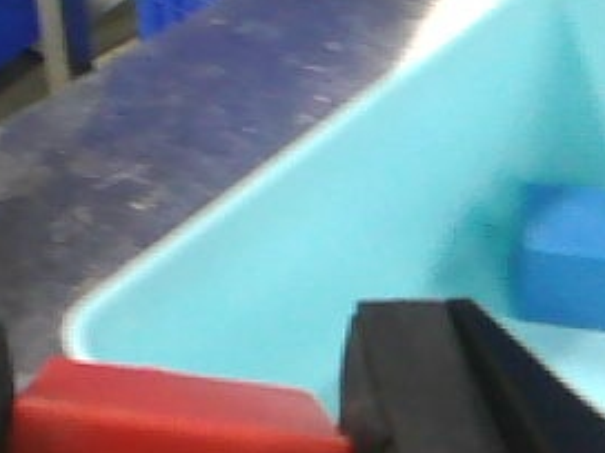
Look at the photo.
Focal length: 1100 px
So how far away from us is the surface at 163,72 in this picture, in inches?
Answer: around 20.7 inches
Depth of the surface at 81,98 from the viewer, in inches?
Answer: around 20.0 inches
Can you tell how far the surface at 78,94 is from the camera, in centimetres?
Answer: around 51.0 centimetres
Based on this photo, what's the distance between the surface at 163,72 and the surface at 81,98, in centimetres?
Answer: around 4.3 centimetres
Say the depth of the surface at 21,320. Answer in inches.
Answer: around 16.1 inches
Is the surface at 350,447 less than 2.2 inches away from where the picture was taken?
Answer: no
